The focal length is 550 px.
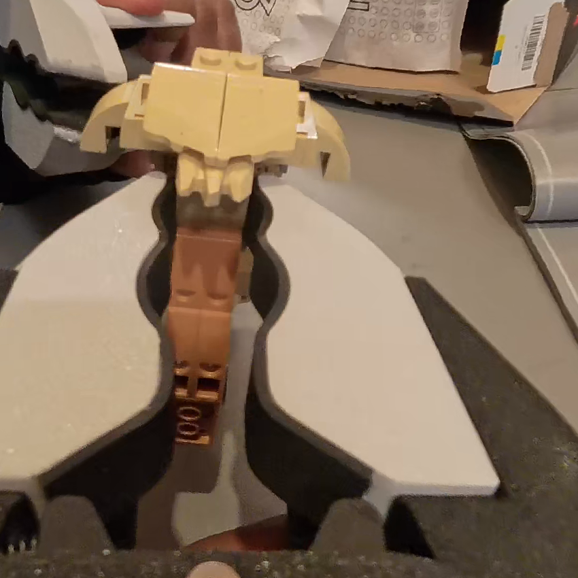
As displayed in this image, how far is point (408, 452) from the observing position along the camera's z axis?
7.3cm

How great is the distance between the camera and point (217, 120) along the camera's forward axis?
10.9 centimetres

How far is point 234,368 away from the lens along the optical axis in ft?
0.765

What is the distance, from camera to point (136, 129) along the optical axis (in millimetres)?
113

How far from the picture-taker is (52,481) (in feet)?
0.207

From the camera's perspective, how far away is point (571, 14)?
14.56 inches

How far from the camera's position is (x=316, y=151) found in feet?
0.404

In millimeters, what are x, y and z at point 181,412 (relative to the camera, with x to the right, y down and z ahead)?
(-29, 30, 141)

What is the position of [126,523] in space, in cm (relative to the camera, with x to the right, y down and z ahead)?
(-5.7, 7.7, 18.8)

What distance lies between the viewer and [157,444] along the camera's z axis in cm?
7.4

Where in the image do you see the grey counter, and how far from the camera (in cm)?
[442, 204], 30.9 cm
